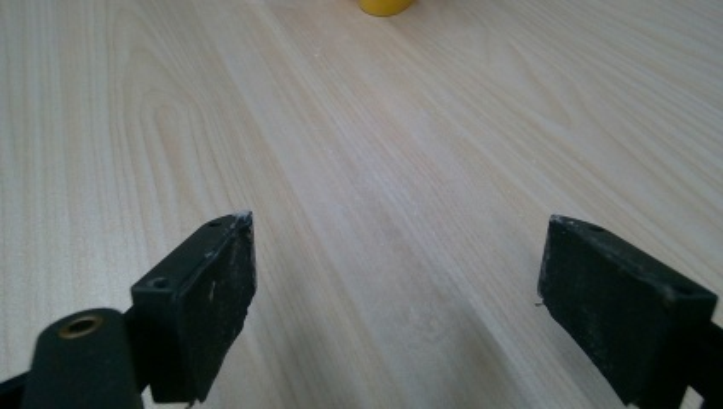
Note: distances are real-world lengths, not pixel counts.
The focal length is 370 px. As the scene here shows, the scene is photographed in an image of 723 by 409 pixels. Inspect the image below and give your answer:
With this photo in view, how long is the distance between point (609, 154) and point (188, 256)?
0.581 ft

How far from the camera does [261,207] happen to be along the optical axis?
0.141m

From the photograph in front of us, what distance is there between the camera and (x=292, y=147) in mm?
159

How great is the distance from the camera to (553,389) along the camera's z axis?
11.0 cm

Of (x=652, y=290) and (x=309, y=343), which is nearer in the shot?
(x=652, y=290)

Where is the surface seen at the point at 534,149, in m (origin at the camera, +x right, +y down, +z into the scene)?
(0.078, -0.025, 0.166)

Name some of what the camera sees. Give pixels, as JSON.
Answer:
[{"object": "orange block", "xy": [386, 5]}]

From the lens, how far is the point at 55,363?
5.0 centimetres

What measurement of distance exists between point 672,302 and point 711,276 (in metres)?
0.106

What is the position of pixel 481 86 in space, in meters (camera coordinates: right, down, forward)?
(0.062, -0.060, 0.189)

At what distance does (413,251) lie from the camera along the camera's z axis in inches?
5.26

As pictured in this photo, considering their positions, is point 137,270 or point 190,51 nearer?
point 137,270

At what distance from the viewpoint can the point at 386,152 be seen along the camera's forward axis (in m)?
0.160

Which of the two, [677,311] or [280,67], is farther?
[280,67]

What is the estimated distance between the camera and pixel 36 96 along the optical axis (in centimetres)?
16.9

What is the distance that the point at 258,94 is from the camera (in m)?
0.177

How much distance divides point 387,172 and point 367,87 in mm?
54

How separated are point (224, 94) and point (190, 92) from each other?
0.053ft
